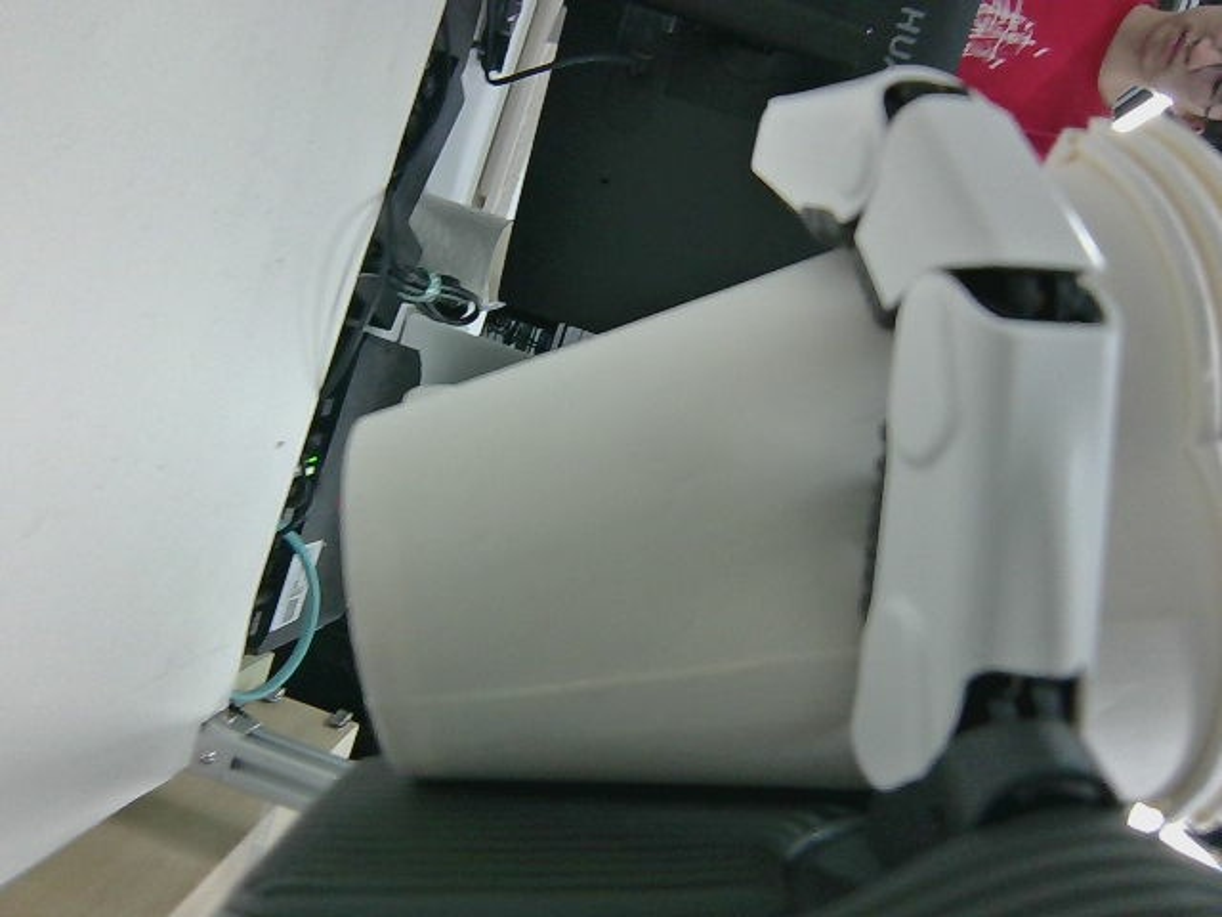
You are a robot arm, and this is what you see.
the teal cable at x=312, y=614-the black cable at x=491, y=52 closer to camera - the teal cable
